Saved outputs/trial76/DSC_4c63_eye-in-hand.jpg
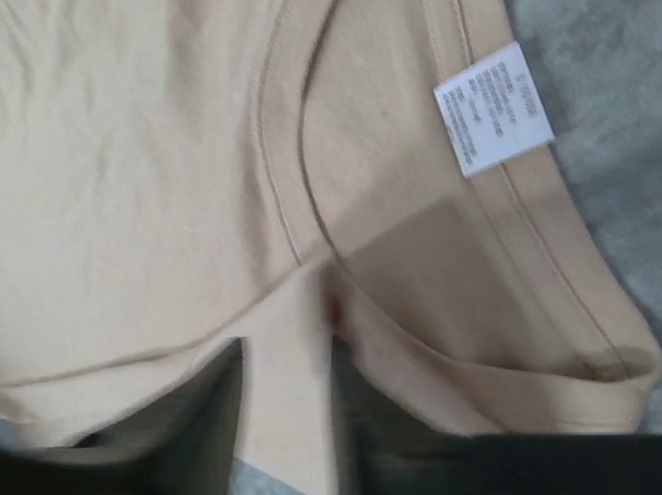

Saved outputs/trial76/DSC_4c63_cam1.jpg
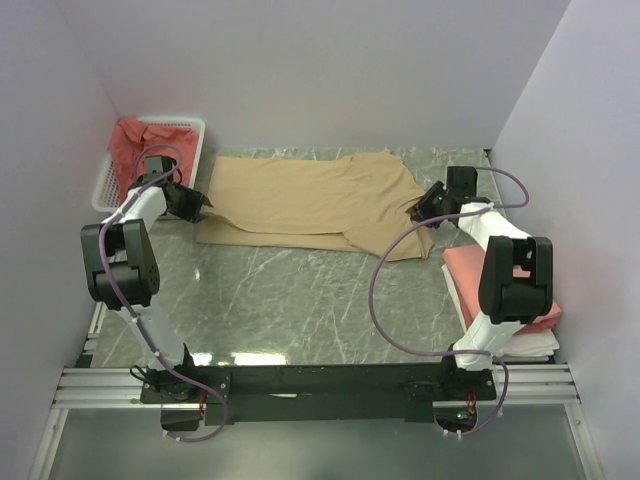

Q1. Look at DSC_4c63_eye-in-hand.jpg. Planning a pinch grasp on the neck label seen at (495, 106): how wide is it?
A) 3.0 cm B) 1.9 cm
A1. A

